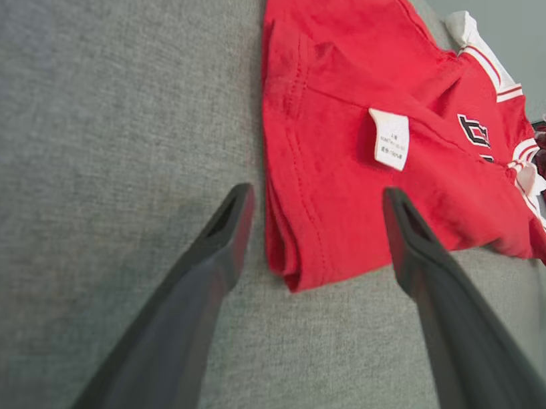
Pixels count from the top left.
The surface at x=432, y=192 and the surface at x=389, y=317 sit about 7.4 cm from each other.
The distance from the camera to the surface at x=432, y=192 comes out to 17.4 cm.
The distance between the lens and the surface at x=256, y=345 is 13.0 cm.
